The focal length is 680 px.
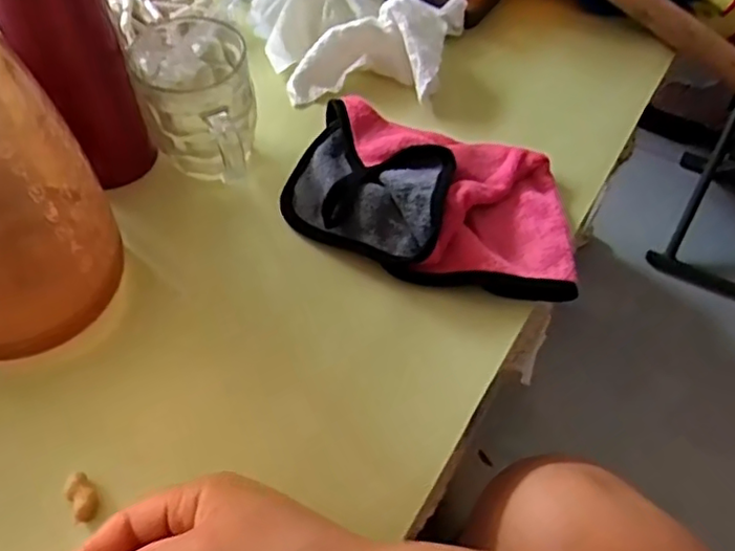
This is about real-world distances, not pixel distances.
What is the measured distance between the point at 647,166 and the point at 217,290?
2.935 ft

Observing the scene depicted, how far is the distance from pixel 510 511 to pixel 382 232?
0.19 meters

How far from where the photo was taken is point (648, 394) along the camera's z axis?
48.06 inches

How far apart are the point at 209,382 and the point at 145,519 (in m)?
0.12

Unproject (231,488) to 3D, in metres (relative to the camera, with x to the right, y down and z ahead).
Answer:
(-0.063, 0.099, 0.316)

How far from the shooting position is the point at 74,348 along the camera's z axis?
0.43 meters

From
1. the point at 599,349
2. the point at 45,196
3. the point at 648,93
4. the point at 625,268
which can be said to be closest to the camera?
the point at 45,196

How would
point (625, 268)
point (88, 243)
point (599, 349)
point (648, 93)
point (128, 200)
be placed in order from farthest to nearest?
1. point (599, 349)
2. point (625, 268)
3. point (648, 93)
4. point (128, 200)
5. point (88, 243)

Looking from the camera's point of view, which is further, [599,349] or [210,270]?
[599,349]

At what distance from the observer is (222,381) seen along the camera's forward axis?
1.389ft

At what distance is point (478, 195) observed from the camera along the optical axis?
462 millimetres

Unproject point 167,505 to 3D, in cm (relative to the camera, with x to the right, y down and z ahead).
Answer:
(-9.2, 10.6, 31.5)

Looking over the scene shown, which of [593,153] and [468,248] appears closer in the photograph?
[468,248]

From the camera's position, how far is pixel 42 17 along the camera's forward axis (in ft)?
1.31

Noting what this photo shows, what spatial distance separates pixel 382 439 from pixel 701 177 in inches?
34.48

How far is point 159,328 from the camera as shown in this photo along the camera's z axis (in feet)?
1.44

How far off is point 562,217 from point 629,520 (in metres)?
0.20

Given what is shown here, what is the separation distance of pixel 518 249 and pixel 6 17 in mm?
343

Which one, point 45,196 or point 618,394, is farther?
point 618,394

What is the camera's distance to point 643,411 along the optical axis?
48.95 inches

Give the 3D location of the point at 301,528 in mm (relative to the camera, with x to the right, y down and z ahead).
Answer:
(-28, 107, 287)

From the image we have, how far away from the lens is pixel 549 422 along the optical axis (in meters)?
1.41

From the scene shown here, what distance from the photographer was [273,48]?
1.862 feet
